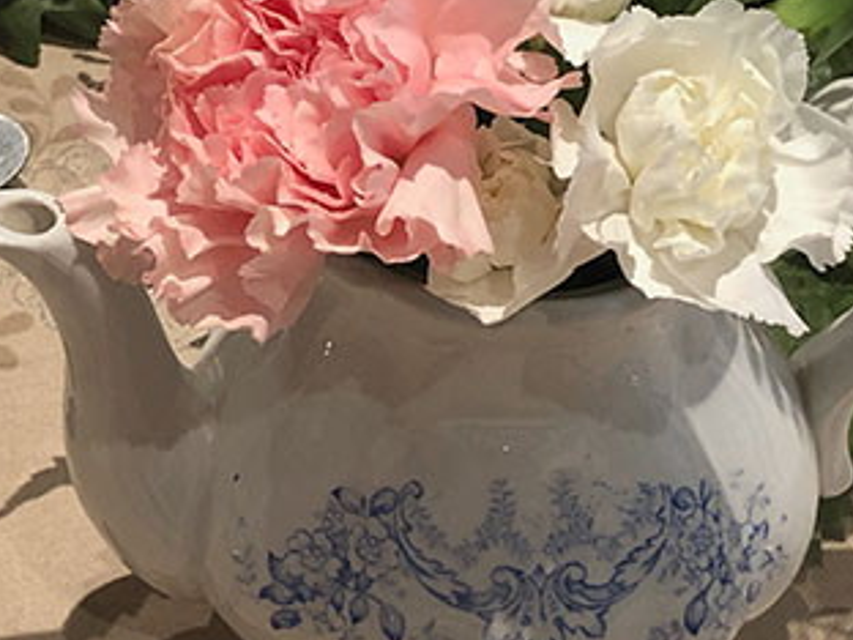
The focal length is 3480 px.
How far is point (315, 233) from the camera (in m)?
0.456
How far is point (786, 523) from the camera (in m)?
0.514
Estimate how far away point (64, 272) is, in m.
0.502
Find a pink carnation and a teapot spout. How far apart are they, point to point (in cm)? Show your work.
Pink carnation: at (307, 88), depth ≈ 45.7 cm
Teapot spout: at (113, 392), depth ≈ 51.5 cm
Difference in the image plane ≈ 5.0 cm
Depth difference = 51.5 − 45.7 = 5.8 cm
Total distance = √(difference in the image plane² + depth difference²) = √(5.0² + 5.8²) = 7.7 cm
